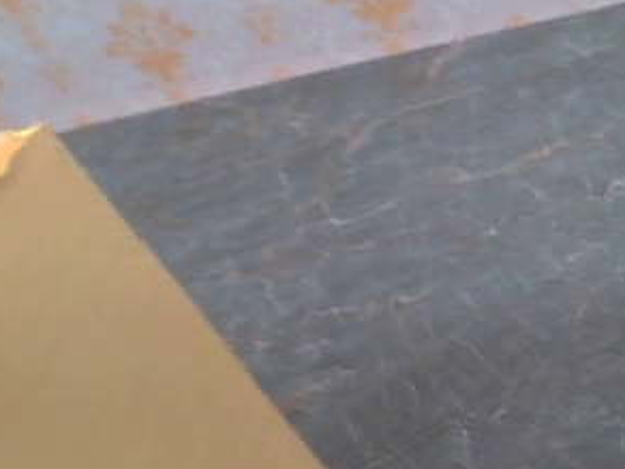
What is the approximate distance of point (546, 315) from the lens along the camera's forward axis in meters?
0.280

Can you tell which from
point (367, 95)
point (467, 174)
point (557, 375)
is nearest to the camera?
point (557, 375)

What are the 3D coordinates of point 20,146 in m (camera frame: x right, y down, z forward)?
(-0.029, -0.009, 0.090)

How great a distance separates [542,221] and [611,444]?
0.110 meters

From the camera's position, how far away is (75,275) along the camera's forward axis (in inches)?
3.50

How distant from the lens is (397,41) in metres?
0.479

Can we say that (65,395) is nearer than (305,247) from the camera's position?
Yes

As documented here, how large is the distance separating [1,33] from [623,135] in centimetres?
38.0

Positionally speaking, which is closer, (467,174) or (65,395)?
(65,395)

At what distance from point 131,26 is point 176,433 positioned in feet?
1.492

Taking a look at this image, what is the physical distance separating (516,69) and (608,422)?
0.731ft

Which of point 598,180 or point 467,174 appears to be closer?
point 598,180

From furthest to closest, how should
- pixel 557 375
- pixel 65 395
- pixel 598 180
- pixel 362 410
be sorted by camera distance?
pixel 598 180 → pixel 362 410 → pixel 557 375 → pixel 65 395

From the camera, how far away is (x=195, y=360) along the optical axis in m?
0.101

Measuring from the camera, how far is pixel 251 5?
0.488 m

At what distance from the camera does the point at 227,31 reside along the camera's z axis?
50.1cm

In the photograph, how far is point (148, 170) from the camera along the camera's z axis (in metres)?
0.473

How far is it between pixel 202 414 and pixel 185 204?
1.107ft

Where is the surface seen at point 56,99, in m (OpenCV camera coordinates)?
(-0.160, -0.084, 0.560)

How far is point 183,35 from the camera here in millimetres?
510

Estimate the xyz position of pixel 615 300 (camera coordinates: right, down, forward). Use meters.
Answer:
(0.102, 0.022, 0.273)

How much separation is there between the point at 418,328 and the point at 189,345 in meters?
0.206

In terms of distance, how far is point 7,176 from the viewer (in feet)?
0.283
